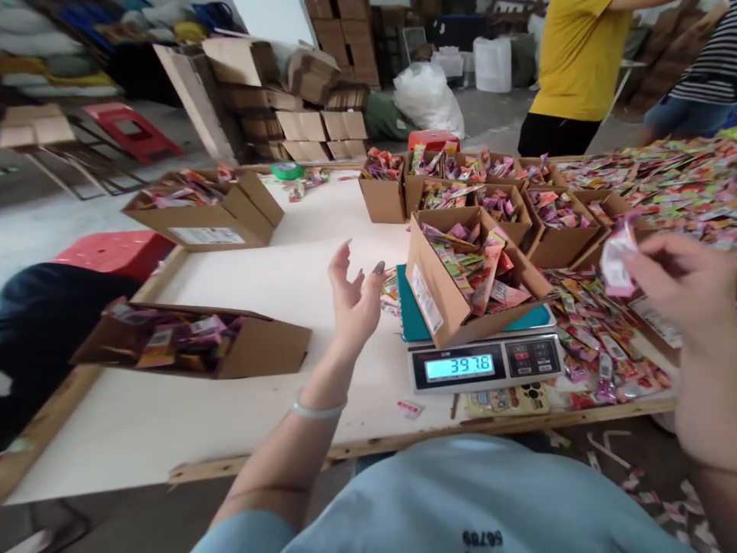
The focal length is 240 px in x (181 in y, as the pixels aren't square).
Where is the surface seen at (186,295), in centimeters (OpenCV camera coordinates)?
(-41.2, 5.9, 72.4)

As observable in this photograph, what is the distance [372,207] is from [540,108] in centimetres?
84.4

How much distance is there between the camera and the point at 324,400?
287 millimetres

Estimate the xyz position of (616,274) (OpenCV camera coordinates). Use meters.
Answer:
(0.209, -0.002, 0.161)

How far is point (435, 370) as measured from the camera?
399mm

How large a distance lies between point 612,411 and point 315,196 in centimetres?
110.4

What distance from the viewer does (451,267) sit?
299 millimetres

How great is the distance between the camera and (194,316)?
483 mm

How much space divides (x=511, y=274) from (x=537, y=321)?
0.177 meters

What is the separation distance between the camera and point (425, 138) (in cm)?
157.6

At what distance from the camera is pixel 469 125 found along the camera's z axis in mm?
2559

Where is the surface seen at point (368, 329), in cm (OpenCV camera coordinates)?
(0.2, 7.6, 27.4)

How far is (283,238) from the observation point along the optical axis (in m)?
0.818

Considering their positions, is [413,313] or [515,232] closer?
[413,313]

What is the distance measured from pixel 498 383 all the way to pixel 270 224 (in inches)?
31.88

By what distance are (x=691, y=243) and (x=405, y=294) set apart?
1.214 ft

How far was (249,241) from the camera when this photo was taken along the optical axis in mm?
778

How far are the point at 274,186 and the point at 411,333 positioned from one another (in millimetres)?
936

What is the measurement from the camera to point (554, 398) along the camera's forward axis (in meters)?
0.368
